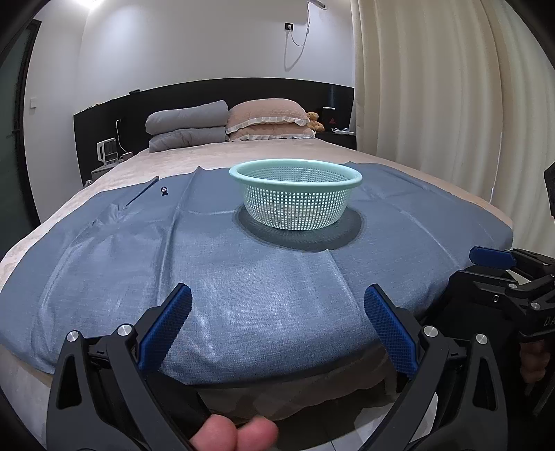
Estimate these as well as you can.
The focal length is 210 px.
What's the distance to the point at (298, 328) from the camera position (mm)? 183 mm
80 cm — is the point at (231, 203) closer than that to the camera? yes
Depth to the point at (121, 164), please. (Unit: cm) 95 cm
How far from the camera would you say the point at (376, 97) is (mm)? 1445 mm
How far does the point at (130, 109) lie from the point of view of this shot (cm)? 141 cm
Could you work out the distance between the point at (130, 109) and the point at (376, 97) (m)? 2.20 m
